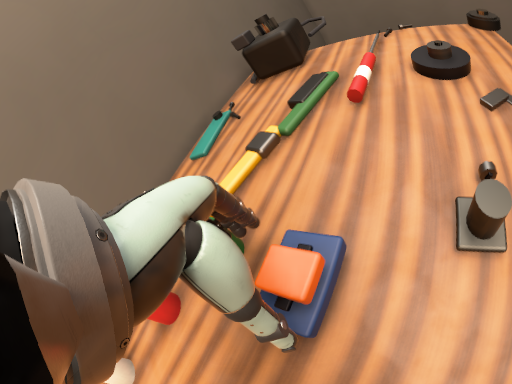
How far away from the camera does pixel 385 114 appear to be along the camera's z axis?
0.271m

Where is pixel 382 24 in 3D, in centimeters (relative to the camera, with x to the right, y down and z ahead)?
(85.2, -112.9, 102.0)

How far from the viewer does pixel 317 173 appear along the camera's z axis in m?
0.280

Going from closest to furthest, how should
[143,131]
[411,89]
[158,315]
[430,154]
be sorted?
[430,154] → [158,315] → [411,89] → [143,131]

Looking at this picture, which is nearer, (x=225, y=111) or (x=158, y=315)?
(x=158, y=315)

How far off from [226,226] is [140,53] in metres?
0.522

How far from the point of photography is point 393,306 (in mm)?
142

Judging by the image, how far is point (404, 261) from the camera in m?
0.158

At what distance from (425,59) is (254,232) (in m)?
0.409

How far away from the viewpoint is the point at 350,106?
1.065 ft

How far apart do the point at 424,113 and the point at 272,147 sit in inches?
9.56

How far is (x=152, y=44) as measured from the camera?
0.457 m

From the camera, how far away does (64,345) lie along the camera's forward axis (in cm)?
1.3

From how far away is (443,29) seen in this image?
0.307m

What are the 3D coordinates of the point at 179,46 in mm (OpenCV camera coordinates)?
(-221, -421, 520)

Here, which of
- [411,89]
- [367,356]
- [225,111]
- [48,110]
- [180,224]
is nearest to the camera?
[180,224]

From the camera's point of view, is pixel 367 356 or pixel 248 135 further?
pixel 248 135

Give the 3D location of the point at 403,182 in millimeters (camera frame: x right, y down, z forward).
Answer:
(158, -10, 201)

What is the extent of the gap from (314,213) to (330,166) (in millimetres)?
71

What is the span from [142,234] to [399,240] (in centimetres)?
20.3

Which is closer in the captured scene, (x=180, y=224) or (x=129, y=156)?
(x=180, y=224)

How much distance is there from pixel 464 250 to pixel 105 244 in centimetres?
23.0

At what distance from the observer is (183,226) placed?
0.083 m
